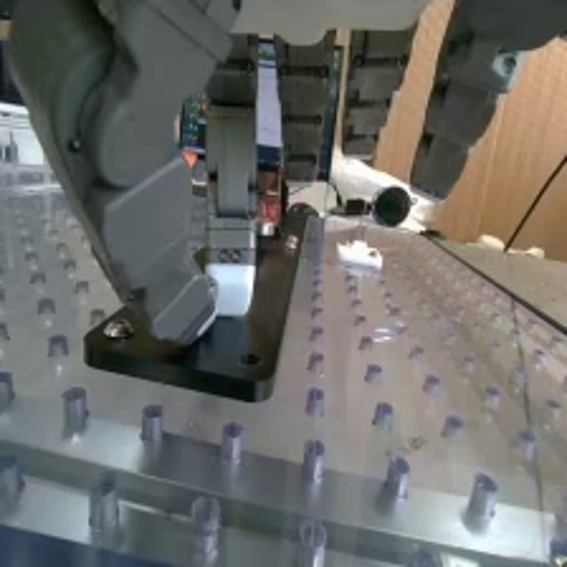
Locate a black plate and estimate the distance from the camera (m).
(211, 360), 0.12 m
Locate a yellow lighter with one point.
This photo doesn't show any yellow lighter.
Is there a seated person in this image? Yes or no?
No
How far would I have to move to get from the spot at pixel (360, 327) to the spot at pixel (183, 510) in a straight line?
Roughly 0.12 m in a straight line.
